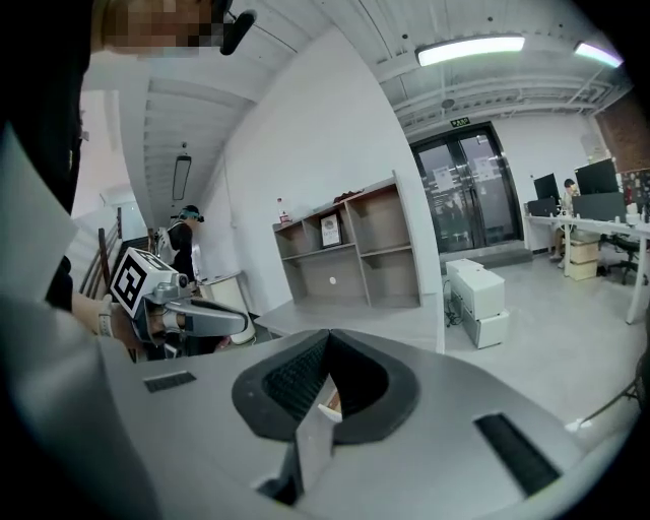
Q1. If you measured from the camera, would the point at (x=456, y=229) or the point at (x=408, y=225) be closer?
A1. the point at (x=408, y=225)

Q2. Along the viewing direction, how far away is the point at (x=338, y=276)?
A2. ~3.4 feet

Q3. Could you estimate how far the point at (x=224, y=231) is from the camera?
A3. ~6.9 feet

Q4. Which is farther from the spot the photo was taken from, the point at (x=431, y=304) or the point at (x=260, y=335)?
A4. the point at (x=260, y=335)

